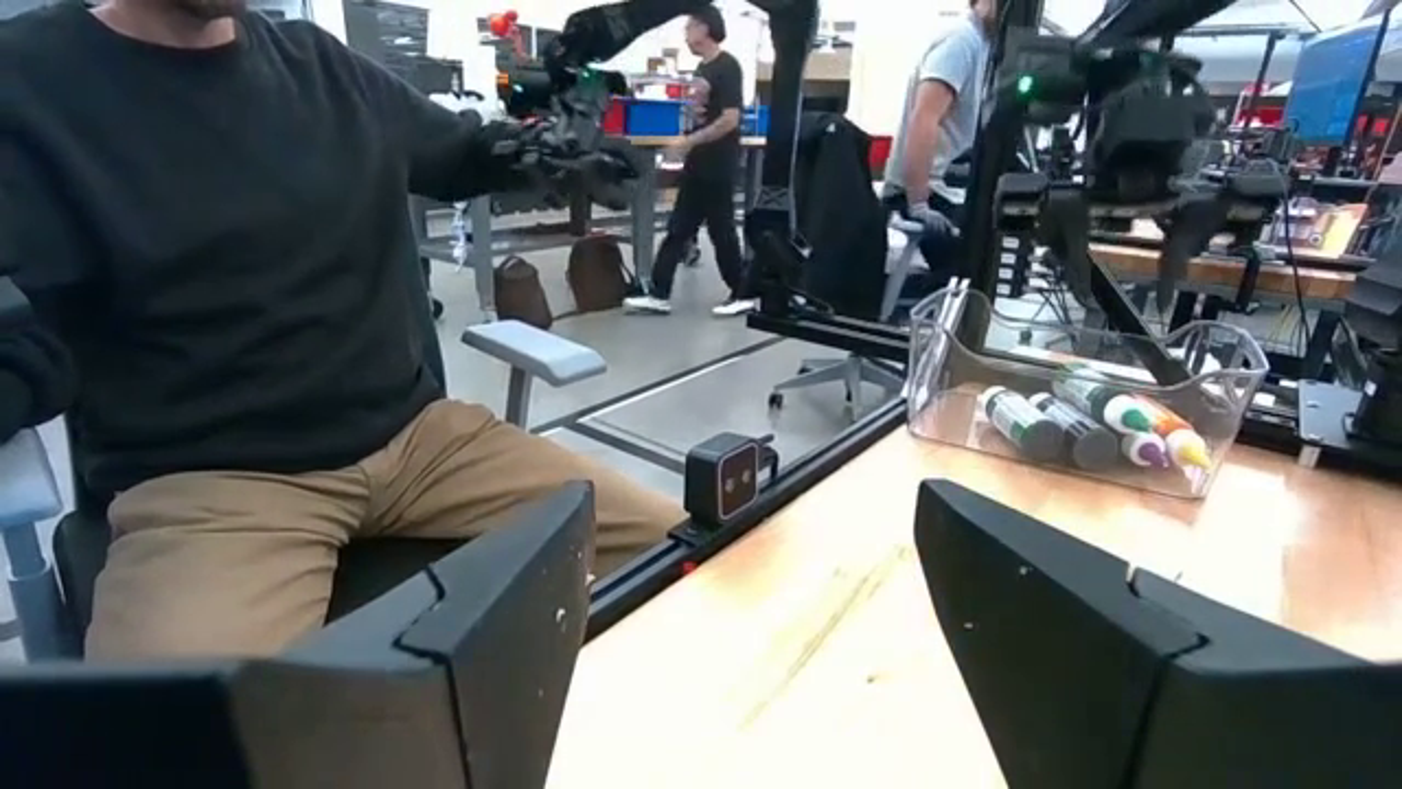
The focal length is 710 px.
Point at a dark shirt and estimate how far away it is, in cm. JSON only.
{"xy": [211, 176], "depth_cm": 60.3}
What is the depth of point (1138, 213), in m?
0.509
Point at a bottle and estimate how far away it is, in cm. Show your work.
Position in the image: (1015, 417)
Edge pixels: (987, 387), (1057, 457)
Size in the image = sqrt((1057 - 987)^2 + (457 - 387)^2) = 99 px
Real size: about 7.7 cm
Depth = focal length * real size / size in the image = 710 * 7.7 / 99 = 55.2 cm
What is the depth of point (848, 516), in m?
0.489
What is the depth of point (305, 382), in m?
0.688
